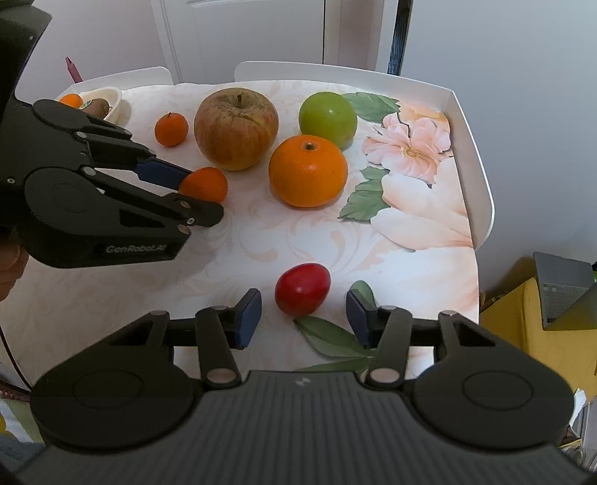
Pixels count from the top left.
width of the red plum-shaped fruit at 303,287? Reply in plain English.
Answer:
The red plum-shaped fruit at 303,287: about 35 millimetres.
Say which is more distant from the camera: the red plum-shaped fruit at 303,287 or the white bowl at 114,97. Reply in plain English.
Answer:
The white bowl.
